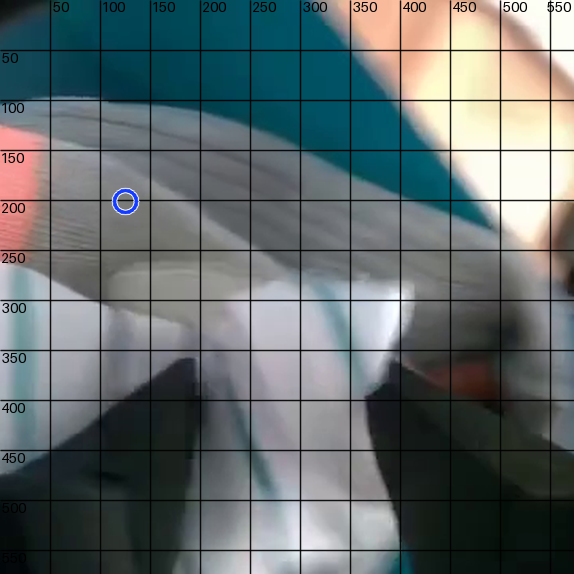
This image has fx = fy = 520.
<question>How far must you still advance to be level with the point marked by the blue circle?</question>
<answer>~1.4 cm</answer>
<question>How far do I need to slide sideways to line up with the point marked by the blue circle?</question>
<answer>3.5 cm left</answer>
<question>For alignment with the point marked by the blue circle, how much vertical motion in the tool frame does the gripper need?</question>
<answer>3.6 cm up</answer>
